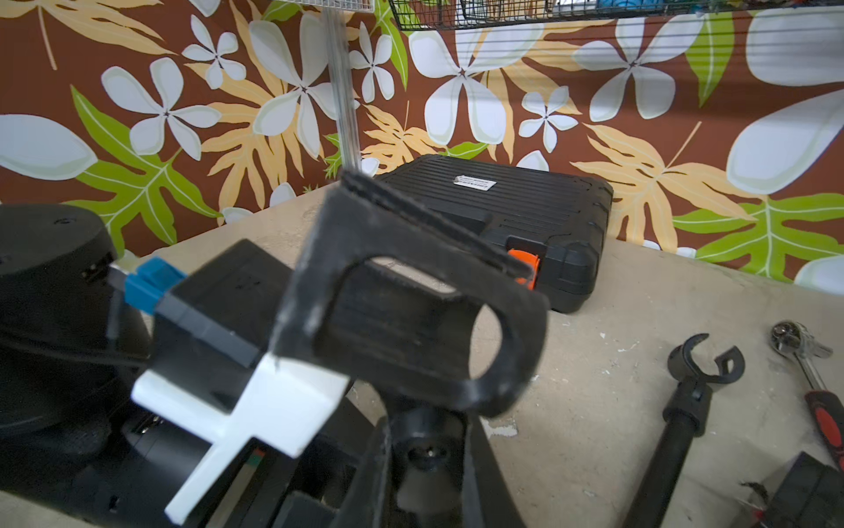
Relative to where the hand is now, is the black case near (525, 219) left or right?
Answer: Right
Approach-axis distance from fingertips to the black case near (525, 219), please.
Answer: About 29.3 centimeters
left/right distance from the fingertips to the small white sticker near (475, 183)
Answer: 8.5 centimeters to the right
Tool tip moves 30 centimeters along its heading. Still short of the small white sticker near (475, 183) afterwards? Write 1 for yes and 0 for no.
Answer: 1
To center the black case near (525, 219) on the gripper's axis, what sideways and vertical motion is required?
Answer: 12.9 centimeters to the right and 3.1 centimeters down
